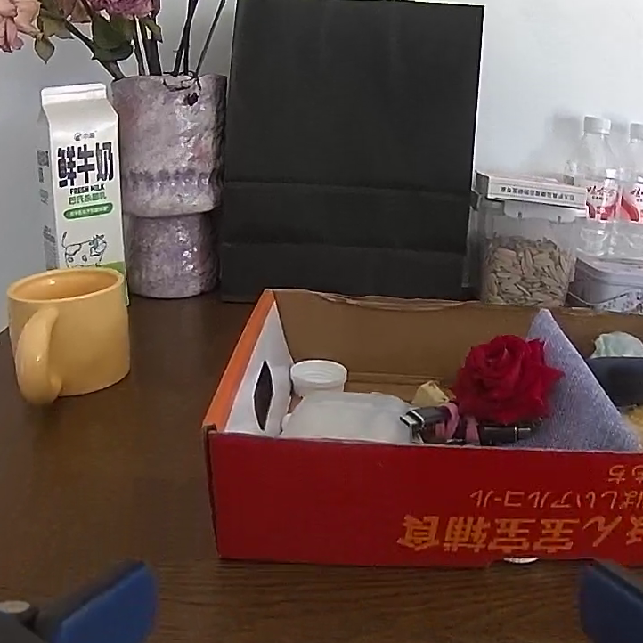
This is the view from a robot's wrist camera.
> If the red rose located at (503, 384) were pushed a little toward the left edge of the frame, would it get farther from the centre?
no
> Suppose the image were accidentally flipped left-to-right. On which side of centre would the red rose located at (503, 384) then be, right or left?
left
